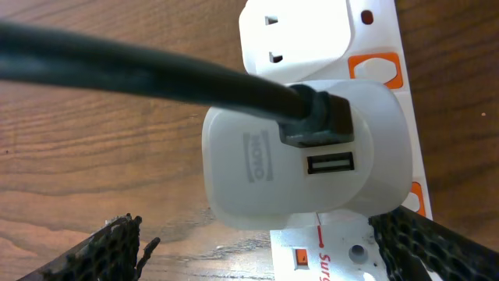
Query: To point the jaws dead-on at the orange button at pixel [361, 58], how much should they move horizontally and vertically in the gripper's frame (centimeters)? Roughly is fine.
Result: right: 5 cm, up: 6 cm
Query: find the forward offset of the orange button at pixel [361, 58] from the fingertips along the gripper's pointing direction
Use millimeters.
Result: approximately 38 mm
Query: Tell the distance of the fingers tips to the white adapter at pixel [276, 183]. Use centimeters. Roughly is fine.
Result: approximately 3 cm
